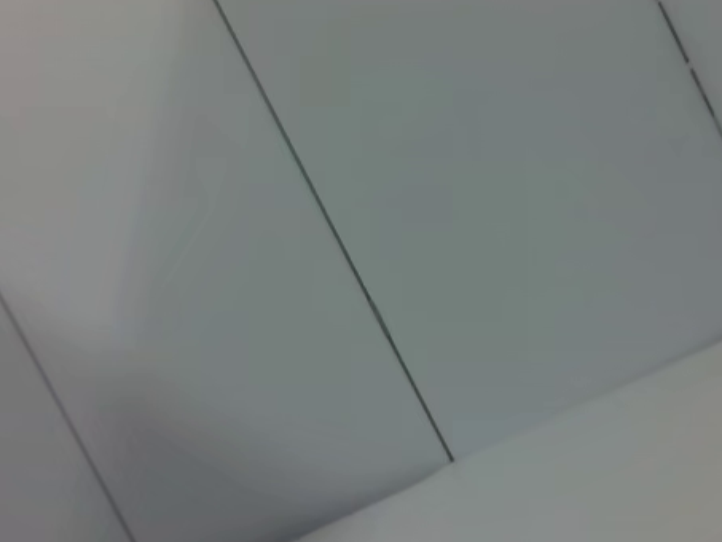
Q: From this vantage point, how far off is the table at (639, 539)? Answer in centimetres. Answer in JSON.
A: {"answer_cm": 68}
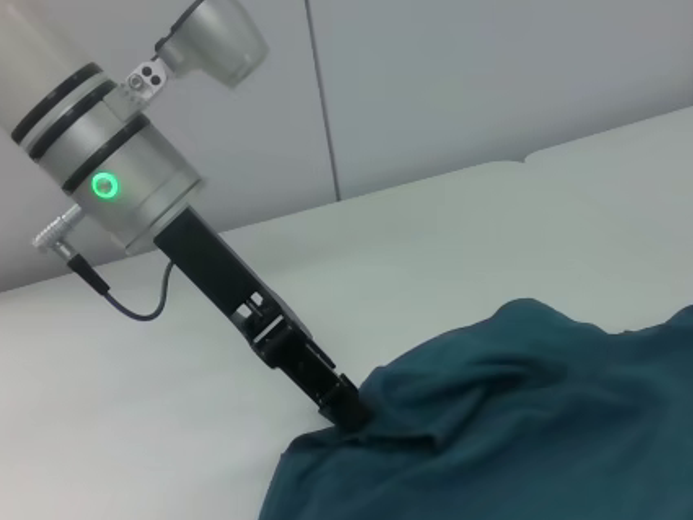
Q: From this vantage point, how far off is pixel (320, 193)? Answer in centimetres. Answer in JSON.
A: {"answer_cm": 91}
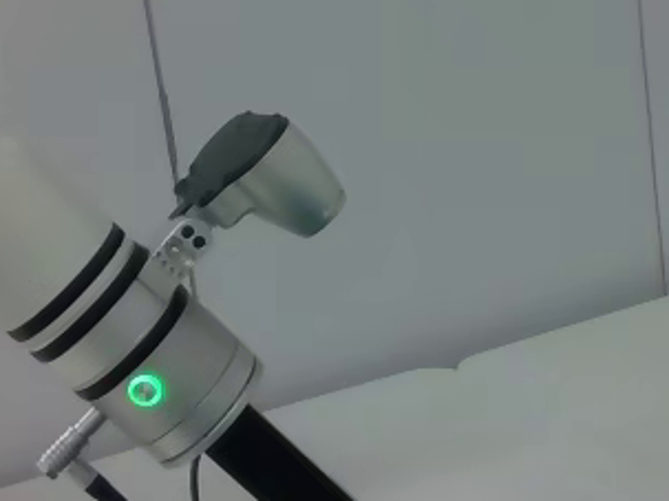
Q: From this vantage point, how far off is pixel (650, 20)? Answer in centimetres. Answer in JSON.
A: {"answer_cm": 102}
